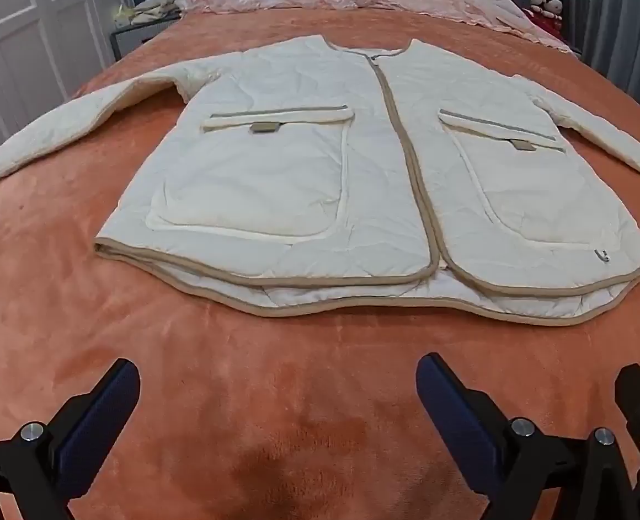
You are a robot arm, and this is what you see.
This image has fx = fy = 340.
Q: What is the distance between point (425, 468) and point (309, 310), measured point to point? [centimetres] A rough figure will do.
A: 12 cm
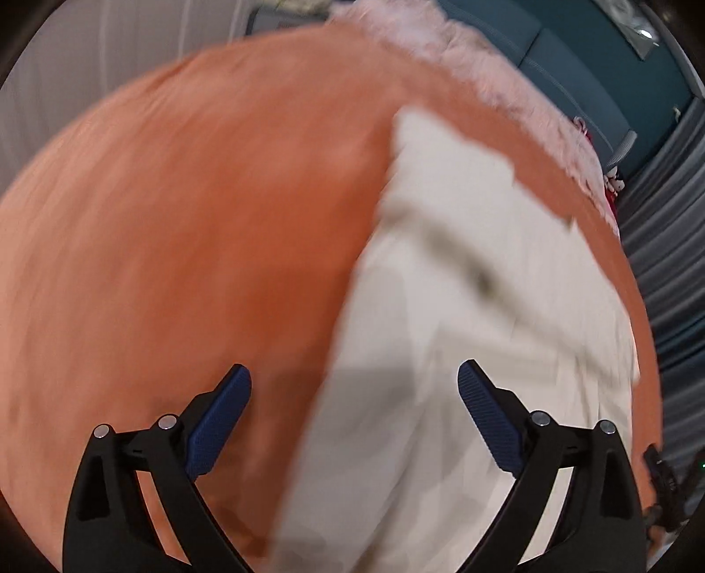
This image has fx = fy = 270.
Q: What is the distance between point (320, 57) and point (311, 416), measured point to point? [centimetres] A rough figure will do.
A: 56 cm
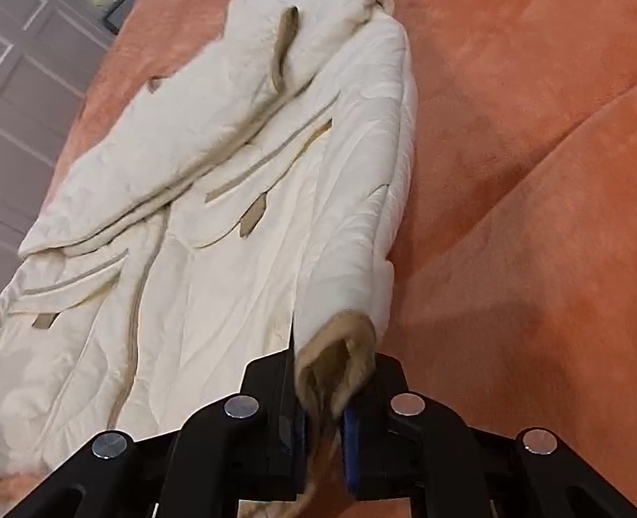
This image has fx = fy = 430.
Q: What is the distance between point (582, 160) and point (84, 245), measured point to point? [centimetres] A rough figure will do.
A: 44 cm
